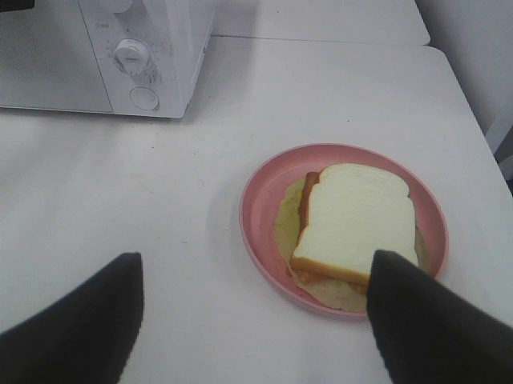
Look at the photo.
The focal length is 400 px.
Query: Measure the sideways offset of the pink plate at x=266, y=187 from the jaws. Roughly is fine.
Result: 0.02 m to the right
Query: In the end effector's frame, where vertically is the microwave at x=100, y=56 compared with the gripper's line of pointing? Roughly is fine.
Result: 0.04 m up
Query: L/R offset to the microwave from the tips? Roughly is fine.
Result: 0.17 m to the left
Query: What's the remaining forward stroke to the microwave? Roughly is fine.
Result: 0.39 m
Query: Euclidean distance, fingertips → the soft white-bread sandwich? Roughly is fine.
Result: 0.29 m
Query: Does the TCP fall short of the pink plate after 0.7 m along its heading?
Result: no
